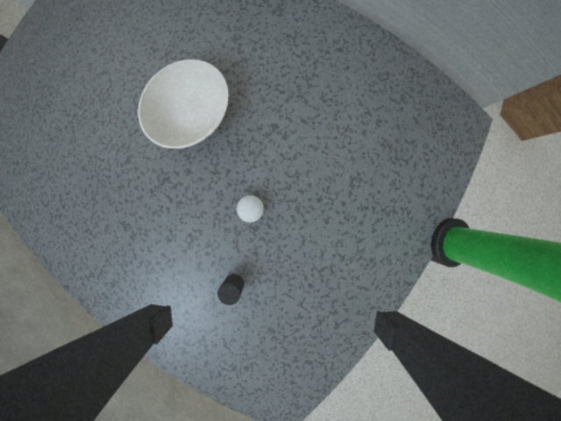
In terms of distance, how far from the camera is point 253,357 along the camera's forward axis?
41.7cm

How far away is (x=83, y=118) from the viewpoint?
0.40 metres

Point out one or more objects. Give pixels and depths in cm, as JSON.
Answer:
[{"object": "bowl", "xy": [183, 103], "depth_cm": 40.0}, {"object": "ball", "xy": [250, 209], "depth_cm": 37.1}, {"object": "cylinder", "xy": [230, 289], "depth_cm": 35.8}]

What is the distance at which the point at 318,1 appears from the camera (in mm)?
401

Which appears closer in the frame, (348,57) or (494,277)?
(348,57)

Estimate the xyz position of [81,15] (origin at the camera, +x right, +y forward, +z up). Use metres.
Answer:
(-0.495, 0.390, 0.484)

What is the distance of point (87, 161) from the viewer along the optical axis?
1.321ft

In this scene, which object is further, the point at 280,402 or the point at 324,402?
the point at 324,402

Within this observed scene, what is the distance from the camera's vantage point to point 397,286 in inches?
16.46

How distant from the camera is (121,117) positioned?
40.2cm

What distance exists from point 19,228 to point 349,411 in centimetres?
190.9

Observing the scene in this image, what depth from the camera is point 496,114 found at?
1.30m

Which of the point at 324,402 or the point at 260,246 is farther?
the point at 324,402

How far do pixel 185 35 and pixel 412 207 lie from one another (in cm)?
52.0

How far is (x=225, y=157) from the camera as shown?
408 mm

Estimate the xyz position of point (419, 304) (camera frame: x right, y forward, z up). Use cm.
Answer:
(81.0, 132.4, -54.9)

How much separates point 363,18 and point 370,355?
1.58m

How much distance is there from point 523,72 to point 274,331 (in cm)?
69.0
